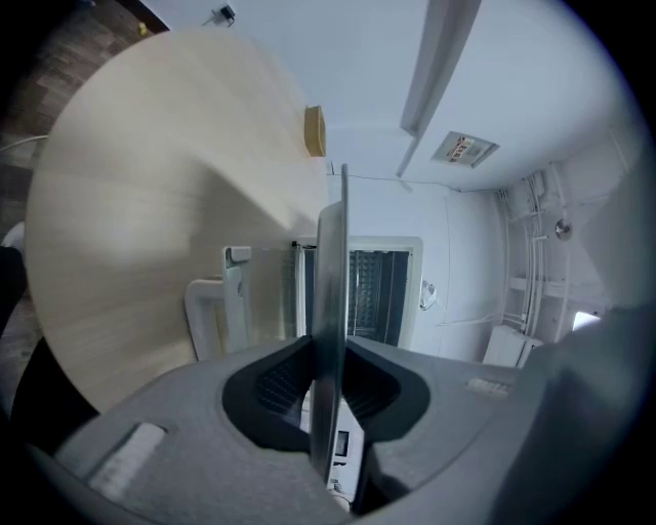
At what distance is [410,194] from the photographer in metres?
1.67

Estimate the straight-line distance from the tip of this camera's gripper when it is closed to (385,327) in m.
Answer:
0.29

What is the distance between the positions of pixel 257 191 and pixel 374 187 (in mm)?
1846

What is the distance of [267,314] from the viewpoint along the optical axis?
23.1cm

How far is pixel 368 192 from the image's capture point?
1.73 meters

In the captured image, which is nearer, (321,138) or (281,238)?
(281,238)

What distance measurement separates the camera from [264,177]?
0.716ft

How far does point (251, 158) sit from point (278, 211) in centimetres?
10.4

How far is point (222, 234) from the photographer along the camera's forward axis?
142 millimetres

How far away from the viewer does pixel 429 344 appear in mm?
1641

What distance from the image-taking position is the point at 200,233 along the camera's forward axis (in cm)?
11.5

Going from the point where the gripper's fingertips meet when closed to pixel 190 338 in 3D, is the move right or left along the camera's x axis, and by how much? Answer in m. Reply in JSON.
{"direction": "left", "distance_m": 0.121}

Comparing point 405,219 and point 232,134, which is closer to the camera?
point 232,134

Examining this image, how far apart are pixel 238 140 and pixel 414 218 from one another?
6.459 feet

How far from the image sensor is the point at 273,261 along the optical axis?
25.3cm

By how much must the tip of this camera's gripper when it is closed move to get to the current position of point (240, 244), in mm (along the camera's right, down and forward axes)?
(-107, -73, 61)

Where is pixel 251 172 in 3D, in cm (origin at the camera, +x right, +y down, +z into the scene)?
(-9.9, -12.1, 18.5)

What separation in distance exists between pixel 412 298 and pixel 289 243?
10.75 inches

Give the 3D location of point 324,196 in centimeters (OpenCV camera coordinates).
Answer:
(0.2, -31.7, 73.2)

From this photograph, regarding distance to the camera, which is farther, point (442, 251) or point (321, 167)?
point (442, 251)

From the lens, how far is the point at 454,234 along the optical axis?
159.5 centimetres

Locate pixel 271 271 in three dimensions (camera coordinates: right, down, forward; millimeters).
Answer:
(-87, 17, 247)

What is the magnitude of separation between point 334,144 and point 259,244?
58.38 inches

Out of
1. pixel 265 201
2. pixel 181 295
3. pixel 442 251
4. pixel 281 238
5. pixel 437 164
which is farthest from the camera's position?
pixel 442 251

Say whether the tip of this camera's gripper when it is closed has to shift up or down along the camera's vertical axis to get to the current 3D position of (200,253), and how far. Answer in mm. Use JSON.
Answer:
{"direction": "up", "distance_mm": 59}

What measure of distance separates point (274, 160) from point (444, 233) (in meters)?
2.10

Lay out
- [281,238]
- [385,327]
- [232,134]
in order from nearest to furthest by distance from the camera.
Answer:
1. [232,134]
2. [281,238]
3. [385,327]
